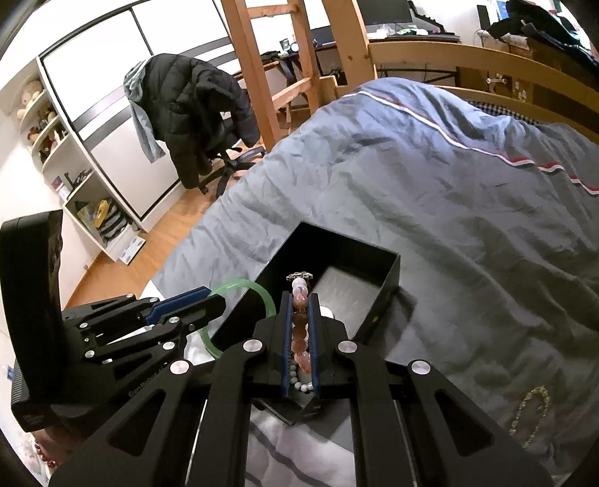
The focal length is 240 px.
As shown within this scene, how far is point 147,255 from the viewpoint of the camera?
58.96 inches

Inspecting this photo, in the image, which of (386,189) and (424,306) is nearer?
(424,306)

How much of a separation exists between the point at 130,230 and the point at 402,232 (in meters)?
2.16

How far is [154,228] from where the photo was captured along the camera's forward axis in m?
1.72

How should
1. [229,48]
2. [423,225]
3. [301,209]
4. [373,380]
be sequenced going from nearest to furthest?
[373,380], [423,225], [301,209], [229,48]

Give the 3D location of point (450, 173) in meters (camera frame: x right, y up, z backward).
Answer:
(0.242, 0.113, -0.312)

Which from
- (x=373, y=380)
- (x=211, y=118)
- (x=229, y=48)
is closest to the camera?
(x=373, y=380)

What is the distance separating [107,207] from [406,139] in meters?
2.12

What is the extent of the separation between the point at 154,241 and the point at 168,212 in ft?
1.09

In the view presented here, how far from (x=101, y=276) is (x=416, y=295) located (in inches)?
94.51

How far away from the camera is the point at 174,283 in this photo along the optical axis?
288 millimetres

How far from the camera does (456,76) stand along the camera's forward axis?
39.67 inches

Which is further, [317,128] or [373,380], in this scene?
[317,128]

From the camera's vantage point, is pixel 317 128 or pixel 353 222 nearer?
pixel 353 222

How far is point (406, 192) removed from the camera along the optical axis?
299 mm

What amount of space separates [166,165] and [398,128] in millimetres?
1978

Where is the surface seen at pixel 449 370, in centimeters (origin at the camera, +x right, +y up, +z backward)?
(14.6, -12.4, -17.2)

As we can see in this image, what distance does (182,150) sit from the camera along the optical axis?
1114mm

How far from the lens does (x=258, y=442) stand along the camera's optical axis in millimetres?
174

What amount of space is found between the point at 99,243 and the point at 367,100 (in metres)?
2.24

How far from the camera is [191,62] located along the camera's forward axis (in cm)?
81.7

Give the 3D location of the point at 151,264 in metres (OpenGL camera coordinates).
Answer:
(-1.030, -0.145, -1.409)

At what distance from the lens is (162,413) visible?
0.04 metres
